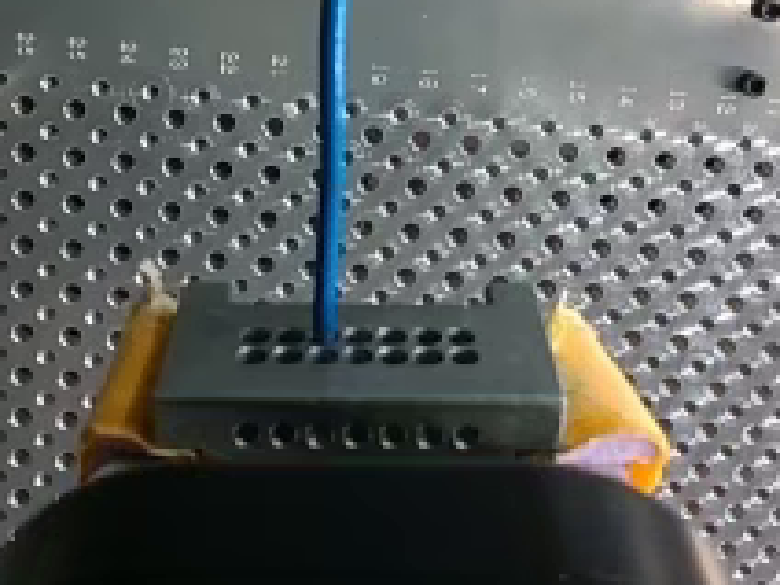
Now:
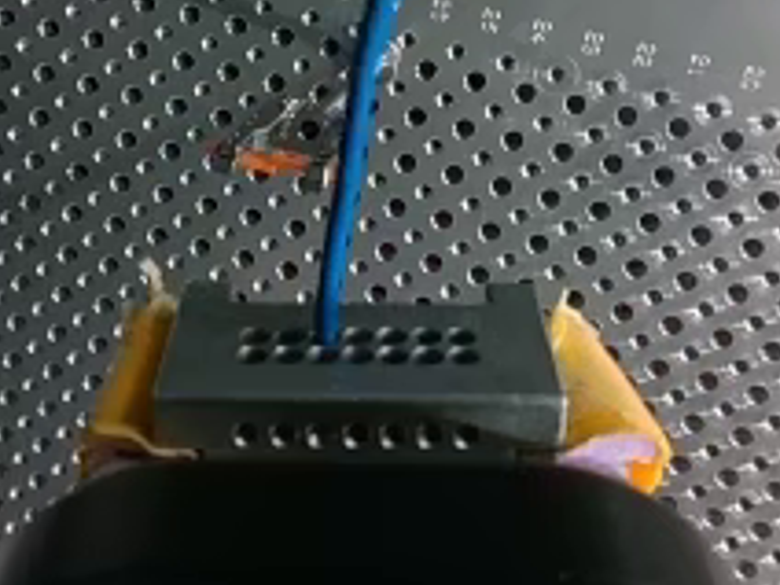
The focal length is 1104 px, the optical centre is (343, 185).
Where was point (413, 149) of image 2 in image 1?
[29, 184]
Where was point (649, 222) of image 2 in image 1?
[268, 219]
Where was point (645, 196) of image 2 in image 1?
[258, 195]
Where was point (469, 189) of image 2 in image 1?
[91, 215]
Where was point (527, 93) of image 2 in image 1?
[129, 114]
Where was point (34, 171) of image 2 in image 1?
out of view
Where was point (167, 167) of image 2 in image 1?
out of view
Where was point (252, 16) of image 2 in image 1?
out of view
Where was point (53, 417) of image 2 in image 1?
out of view
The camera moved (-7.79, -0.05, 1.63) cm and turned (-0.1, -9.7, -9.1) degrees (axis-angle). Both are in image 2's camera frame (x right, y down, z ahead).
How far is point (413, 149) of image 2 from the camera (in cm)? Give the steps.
Same point in image 1: (29, 184)
Lens distortion: small
Without the rotation = (29, 184) rotated by (0.1, 9.7, 9.1) degrees = (227, 149)
Disparity in x = 227 − 413 = -186 px
Pixels from centre = 227 − 343 = -116 px
Depth = (focal length × move right − pixels from centre × move ahead) ÷ disparity = (1104 × (-7.79) − (-116) × 1.63) ÷ (-186) = (-8600.16 − (-189.08)) ÷ (-186) = -8411.08 ÷ (-186) = 45.2 cm
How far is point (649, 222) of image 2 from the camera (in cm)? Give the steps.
Same point in image 1: (268, 219)
Lens distortion: small
Without the rotation = (268, 219) rotated by (0.1, 9.7, 9.1) degrees = (450, 220)
Disparity in x = 450 − 649 = -199 px
Pixels from centre = 450 − 343 = 107 px
Depth = (focal length × move right − pixels from centre × move ahead) ÷ disparity = (1104 × (-7.79) − 107 × 1.63) ÷ (-199) = (-8600.16 − 174.41) ÷ (-199) = -8774.57 ÷ (-199) = 44.1 cm
